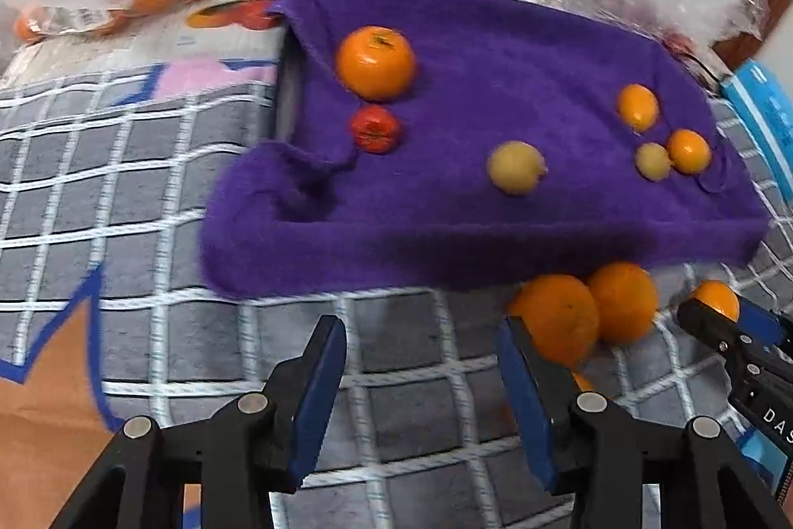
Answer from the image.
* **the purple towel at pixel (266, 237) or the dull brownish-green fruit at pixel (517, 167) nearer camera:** purple towel
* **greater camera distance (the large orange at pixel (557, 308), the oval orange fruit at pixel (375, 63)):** oval orange fruit
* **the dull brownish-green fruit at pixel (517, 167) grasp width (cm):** 3
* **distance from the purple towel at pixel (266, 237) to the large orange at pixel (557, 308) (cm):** 11
